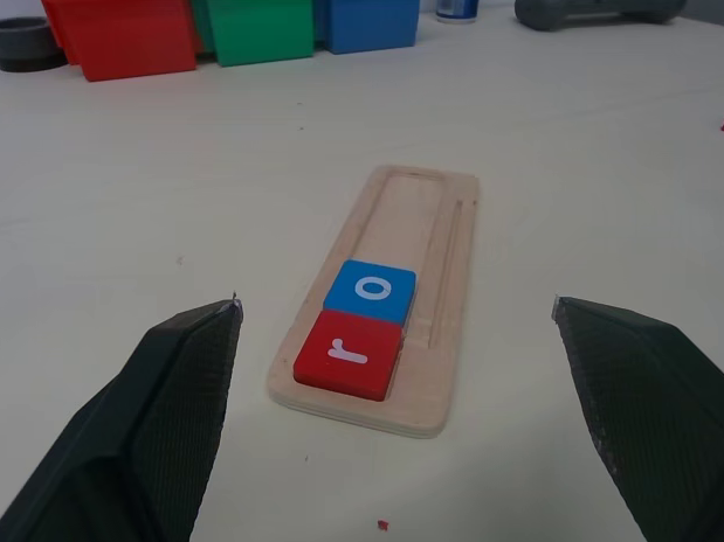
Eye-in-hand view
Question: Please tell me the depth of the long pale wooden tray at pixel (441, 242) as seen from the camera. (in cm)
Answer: Approximately 21.3 centimeters.

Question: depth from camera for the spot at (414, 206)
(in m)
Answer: Depth: 0.240 meters.

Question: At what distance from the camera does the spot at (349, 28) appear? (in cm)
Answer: It's 47.4 centimeters away.

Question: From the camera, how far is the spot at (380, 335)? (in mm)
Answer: It's about 157 millimeters away.

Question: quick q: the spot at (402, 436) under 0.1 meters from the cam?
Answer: no

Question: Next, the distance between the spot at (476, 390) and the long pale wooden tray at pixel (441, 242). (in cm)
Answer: Estimated: 7.9 centimeters.

